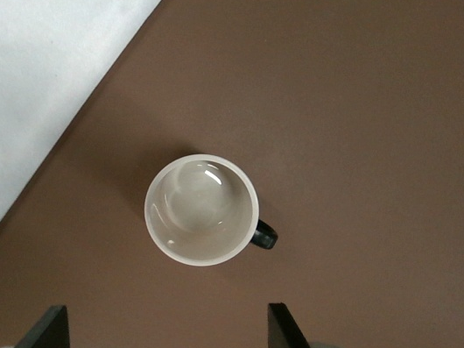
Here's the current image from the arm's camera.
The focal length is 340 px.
| vertical error from the gripper's centerline to the mug, wrist view | 1.8 cm up |
| the mug ahead of fingertips along the approach axis | 19.8 cm |
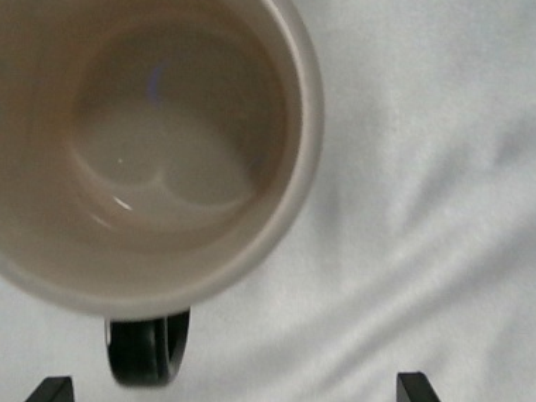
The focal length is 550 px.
| vertical error from the gripper's centerline to the cloth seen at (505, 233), wrist view | 3.6 cm up |
| the cloth ahead of fingertips along the approach axis | 4.2 cm |
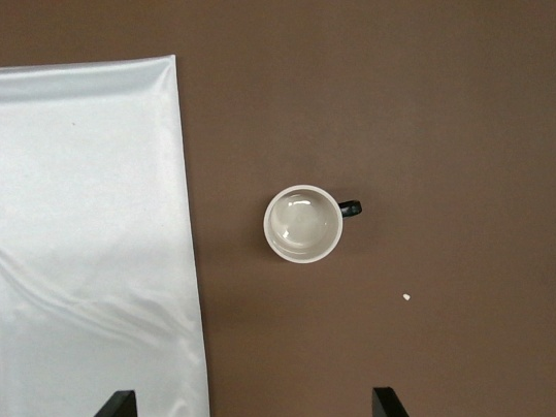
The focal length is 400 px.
| vertical error from the gripper's centerline to the mug, wrist view | 5.3 cm up |
| the mug ahead of fingertips along the approach axis | 39.8 cm |
